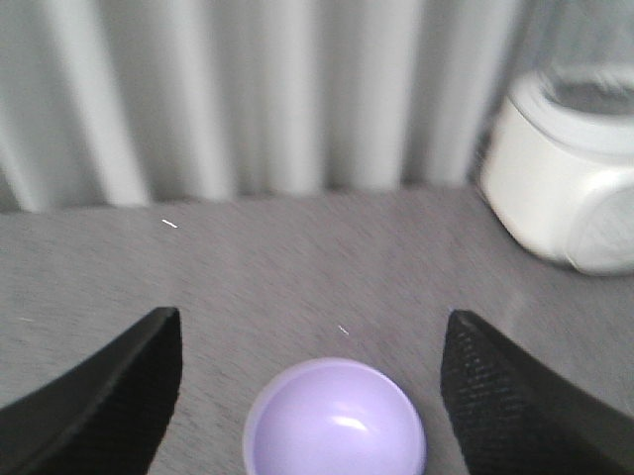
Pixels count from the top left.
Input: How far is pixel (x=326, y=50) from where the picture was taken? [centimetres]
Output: 60 centimetres
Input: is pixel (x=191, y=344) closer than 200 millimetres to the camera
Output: no
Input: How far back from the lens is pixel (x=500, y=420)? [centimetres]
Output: 9 centimetres
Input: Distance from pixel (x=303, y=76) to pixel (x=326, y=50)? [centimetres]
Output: 5 centimetres
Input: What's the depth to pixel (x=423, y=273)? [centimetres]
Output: 61 centimetres
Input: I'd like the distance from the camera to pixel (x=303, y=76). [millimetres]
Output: 629 millimetres
